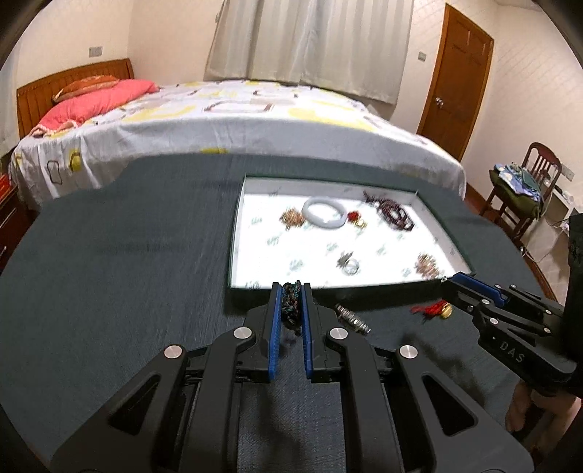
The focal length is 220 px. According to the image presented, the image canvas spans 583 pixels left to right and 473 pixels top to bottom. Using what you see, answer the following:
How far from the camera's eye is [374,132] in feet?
1.81

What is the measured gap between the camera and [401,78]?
1.48 meters

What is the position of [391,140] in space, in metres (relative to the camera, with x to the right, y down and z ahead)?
(0.285, -0.269, 0.554)

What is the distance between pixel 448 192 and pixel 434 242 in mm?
360

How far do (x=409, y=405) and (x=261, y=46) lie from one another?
198.9 cm

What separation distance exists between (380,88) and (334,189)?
1828 millimetres

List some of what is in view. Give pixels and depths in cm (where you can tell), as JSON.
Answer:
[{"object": "bed", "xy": [218, 123], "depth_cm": 51.4}, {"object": "red-corded gold lock charm", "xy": [433, 309], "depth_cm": 22.0}, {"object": "dark table", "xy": [109, 291], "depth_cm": 18.8}, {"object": "dark beaded cord necklace", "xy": [290, 303]}, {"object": "chair", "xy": [531, 205]}, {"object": "silver bar brooch", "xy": [351, 318], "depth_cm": 20.8}]

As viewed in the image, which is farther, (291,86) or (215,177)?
(291,86)

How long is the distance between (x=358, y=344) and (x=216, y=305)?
0.567 ft

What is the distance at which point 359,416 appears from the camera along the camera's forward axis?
39 mm

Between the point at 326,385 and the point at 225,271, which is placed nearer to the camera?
the point at 326,385

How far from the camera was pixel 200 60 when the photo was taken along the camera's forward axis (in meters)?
1.36

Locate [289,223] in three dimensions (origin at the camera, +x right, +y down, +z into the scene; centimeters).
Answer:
(-0.3, -1.6, 31.0)

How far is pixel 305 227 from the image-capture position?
0.31 metres

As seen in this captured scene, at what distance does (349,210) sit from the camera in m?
0.36

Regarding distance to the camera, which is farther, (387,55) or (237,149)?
(387,55)

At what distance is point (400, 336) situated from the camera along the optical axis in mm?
203

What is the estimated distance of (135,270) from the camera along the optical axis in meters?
0.22
